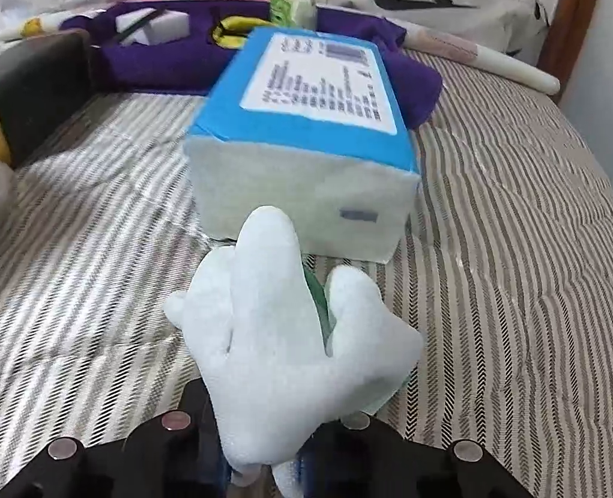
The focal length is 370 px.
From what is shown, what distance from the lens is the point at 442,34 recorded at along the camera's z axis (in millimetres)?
397

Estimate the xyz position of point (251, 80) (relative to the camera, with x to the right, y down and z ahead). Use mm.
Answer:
(-24, -77, 156)

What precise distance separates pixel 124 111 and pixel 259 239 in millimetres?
220

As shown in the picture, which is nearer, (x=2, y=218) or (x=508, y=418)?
(x=508, y=418)

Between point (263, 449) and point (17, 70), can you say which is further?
point (17, 70)

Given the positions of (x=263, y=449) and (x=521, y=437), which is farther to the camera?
(x=521, y=437)

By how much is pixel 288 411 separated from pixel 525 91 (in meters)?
0.519

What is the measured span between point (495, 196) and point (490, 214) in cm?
2.2

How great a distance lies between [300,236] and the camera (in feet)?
0.520

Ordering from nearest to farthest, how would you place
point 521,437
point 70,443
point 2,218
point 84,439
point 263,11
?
point 70,443, point 84,439, point 521,437, point 2,218, point 263,11

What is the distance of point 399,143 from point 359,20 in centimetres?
32.6

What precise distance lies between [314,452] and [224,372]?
28 mm

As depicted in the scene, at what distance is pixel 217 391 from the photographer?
80mm

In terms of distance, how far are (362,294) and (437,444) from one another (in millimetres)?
77

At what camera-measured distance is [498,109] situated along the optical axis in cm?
33.4

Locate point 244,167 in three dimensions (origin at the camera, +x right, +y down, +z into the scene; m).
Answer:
(-0.023, -0.030, 0.133)

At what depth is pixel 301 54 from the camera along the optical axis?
7.28 inches

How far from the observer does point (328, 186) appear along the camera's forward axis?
0.137 meters

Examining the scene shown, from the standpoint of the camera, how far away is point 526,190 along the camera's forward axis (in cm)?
23.9

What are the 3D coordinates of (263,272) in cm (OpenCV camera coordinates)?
(-1.0, 0.6, 8.8)

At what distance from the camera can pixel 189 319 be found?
9.5cm

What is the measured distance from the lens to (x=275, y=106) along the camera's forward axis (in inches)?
5.50

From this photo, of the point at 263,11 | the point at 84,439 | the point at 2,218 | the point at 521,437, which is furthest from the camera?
the point at 263,11
